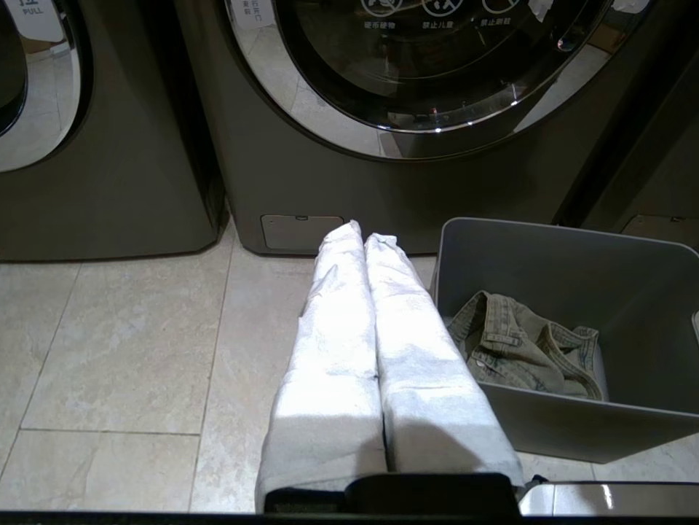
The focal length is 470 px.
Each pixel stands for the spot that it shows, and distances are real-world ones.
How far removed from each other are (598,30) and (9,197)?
3.183ft

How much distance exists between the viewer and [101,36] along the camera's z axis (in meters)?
0.602

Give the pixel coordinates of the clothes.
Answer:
(523,345)

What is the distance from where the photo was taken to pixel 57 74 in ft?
2.029

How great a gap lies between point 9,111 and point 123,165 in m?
0.175

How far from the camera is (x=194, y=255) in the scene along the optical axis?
1014 millimetres

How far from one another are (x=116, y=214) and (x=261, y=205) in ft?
0.920

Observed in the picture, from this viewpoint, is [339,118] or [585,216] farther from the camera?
[585,216]

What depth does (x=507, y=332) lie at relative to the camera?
79.2 centimetres

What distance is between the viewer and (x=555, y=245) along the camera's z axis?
74.1cm

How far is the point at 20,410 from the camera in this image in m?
0.816

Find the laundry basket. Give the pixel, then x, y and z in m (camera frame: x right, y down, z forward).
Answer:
(581,277), at (0.376, 0.024, 0.790)

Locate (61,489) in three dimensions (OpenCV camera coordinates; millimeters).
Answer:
(-480, 378, 747)

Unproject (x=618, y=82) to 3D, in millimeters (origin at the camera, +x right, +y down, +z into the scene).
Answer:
(391, -263, 712)

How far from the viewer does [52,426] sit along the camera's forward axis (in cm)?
80.2

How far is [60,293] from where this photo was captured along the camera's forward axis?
95.3 centimetres

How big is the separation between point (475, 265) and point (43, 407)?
81.2 centimetres

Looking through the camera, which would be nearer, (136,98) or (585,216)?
(136,98)
